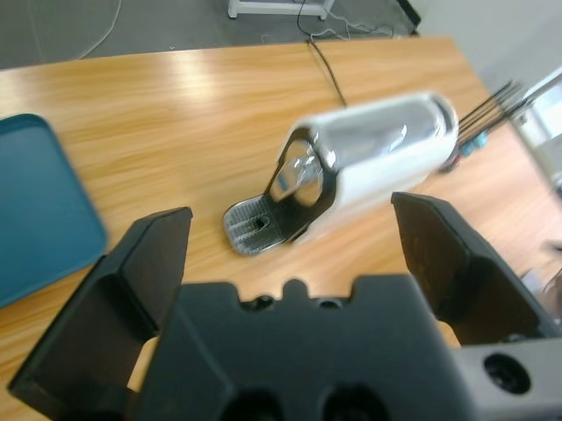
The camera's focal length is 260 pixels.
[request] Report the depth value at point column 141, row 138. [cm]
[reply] It's 40.6 cm away.
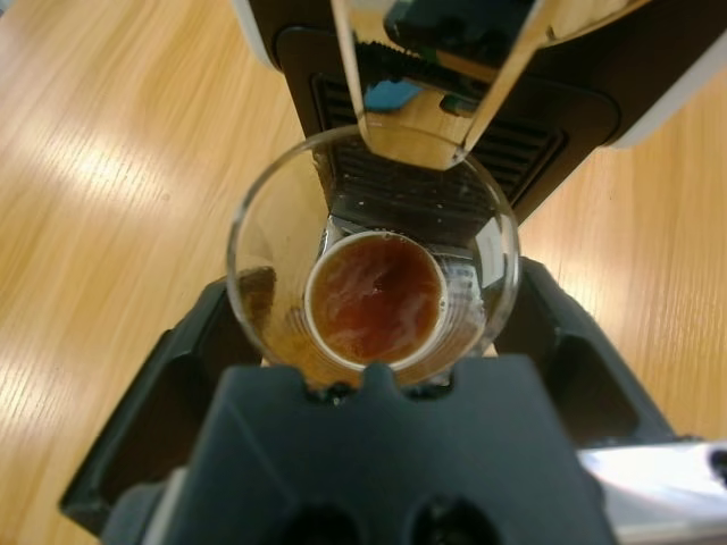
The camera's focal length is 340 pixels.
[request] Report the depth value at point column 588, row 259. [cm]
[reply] It's 19.5 cm away.
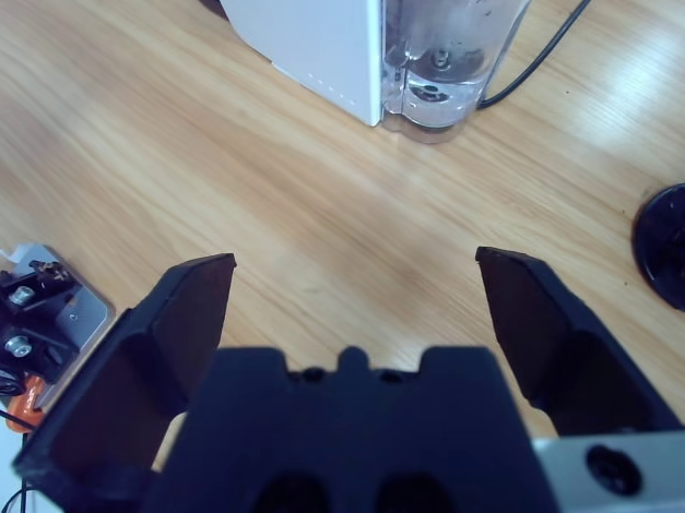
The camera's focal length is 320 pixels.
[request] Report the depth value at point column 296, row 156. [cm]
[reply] It's 30.5 cm away.
